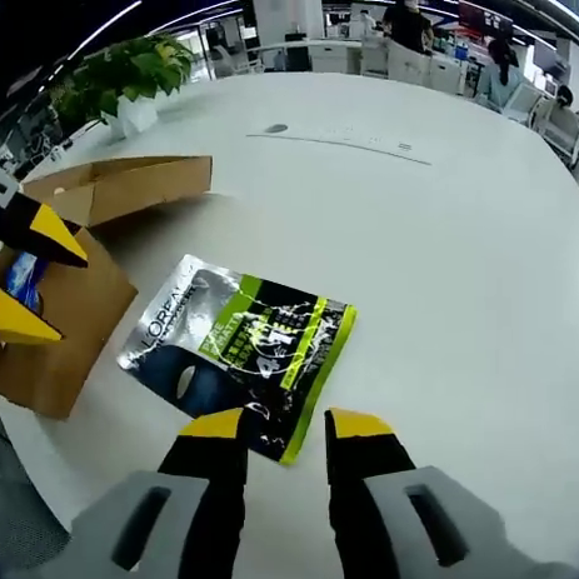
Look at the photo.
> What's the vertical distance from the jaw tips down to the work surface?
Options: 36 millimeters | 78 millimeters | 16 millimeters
36 millimeters
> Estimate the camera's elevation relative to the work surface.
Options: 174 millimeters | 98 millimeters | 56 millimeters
174 millimeters
